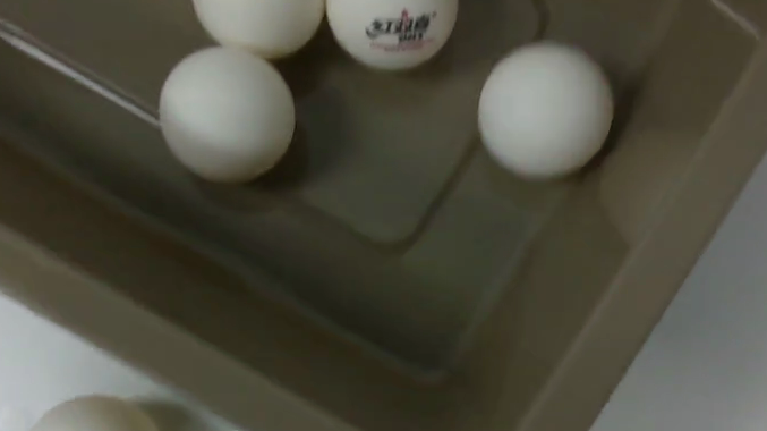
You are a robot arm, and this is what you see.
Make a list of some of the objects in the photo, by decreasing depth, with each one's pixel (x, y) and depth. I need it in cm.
- white ping pong ball: [546, 110], 29.3 cm
- white ping pong ball: [227, 115], 29.0 cm

